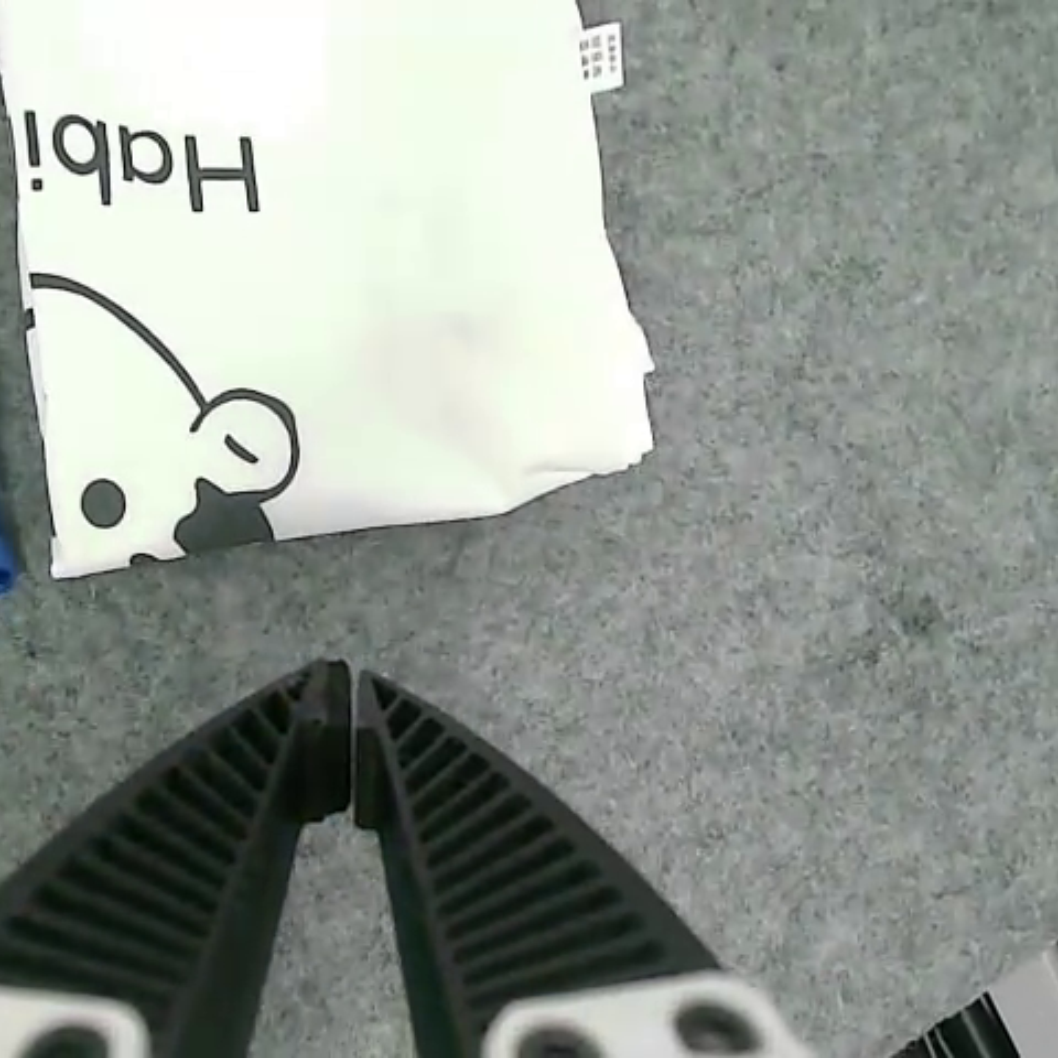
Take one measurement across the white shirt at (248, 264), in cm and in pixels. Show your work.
True size ~ 13.8 cm
Edges: (22, 290), (605, 225)
Apparent size = sqrt((605 - 22)**2 + (290 - 225)**2) = 587 px
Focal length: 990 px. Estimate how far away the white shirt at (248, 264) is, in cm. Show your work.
Depth = focal length * true size / apparent size = 990 * 13.8 / 587 = 23.3 cm
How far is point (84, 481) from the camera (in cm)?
22.7
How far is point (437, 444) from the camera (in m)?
0.24
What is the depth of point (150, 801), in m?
0.10
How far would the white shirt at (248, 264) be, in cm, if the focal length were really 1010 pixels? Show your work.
Depth = focal length * true size / apparent size = 1010 * 13.8 / 587 = 23.7 cm
